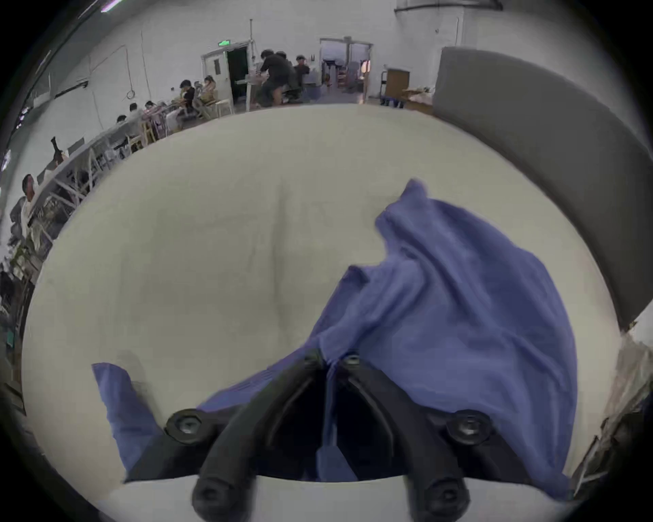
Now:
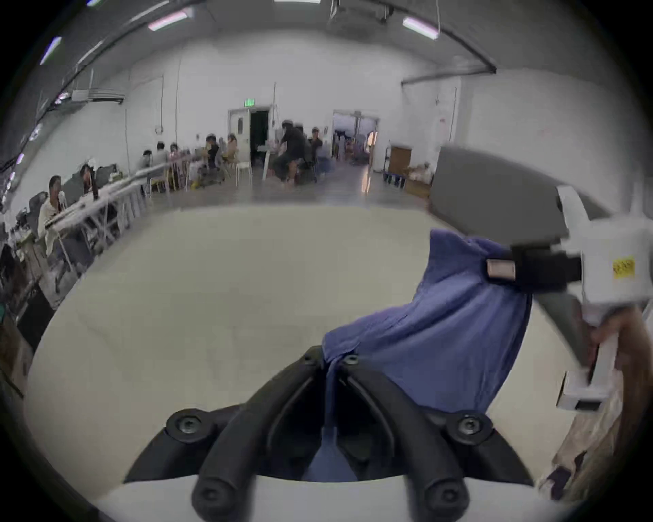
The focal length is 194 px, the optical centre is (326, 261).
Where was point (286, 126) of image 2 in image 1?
[266, 55]
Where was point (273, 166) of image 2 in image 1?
[257, 98]
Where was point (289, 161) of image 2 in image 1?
[273, 89]
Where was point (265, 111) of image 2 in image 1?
[243, 48]
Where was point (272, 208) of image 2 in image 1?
[244, 115]
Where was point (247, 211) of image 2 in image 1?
[215, 122]
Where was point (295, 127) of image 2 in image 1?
[276, 54]
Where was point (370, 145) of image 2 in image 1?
[364, 72]
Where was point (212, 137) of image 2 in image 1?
[187, 82]
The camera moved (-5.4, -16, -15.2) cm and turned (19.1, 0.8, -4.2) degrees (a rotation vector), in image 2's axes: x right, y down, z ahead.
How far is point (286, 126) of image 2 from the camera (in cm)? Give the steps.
Match in image 1: (266, 55)
Lens distortion: too large to triangulate
Estimated depth ≈ 304.3 cm
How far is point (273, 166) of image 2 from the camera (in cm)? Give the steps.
Match in image 1: (257, 98)
Lens distortion: too large to triangulate
Estimated depth ≈ 328.8 cm
